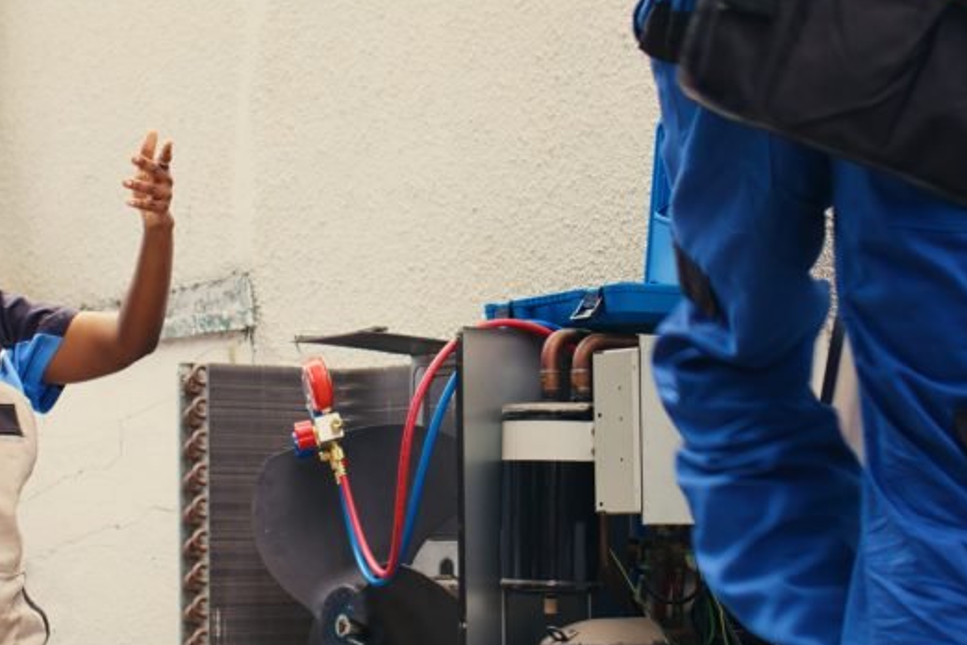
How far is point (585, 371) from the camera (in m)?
3.266
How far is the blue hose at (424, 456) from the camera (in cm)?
343.0
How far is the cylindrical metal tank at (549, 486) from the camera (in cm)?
323.0
